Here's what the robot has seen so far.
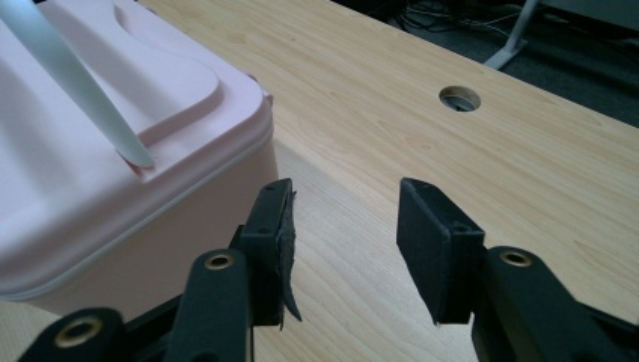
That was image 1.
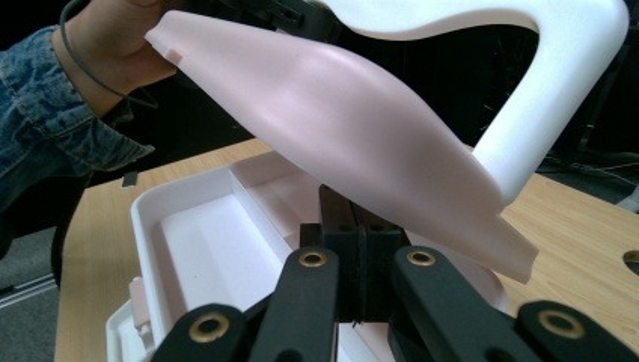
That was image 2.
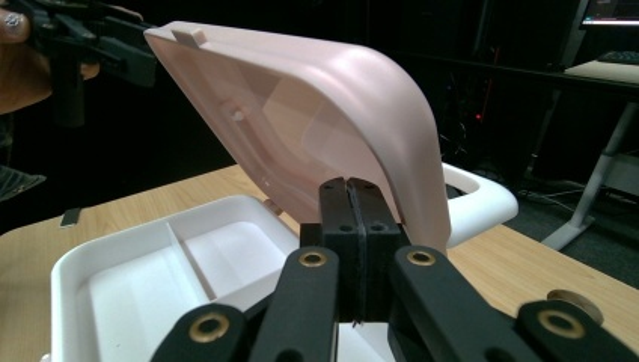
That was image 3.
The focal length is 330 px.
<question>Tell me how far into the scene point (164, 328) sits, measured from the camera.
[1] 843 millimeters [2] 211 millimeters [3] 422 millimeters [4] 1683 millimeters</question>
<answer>[2] 211 millimeters</answer>
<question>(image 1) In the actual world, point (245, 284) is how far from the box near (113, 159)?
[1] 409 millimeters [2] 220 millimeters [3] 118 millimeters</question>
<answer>[3] 118 millimeters</answer>
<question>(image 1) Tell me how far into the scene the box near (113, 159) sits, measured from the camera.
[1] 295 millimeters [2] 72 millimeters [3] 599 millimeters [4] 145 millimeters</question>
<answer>[4] 145 millimeters</answer>
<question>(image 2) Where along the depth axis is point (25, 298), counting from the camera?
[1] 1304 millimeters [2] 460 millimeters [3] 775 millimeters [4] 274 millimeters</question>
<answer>[1] 1304 millimeters</answer>
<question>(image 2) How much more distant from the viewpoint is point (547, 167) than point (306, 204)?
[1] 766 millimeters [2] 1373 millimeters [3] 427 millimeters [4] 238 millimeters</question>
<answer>[2] 1373 millimeters</answer>
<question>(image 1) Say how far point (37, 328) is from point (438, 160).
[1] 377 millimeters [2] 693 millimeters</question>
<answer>[1] 377 millimeters</answer>
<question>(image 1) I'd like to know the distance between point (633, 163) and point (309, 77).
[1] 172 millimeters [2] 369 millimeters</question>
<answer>[2] 369 millimeters</answer>
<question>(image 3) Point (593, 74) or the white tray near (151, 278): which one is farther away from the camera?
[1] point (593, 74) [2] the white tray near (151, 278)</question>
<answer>[1] point (593, 74)</answer>
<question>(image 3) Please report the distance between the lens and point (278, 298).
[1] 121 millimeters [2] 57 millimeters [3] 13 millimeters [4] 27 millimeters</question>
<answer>[2] 57 millimeters</answer>
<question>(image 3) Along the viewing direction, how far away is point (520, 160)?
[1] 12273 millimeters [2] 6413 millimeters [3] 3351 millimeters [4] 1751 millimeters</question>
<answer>[4] 1751 millimeters</answer>
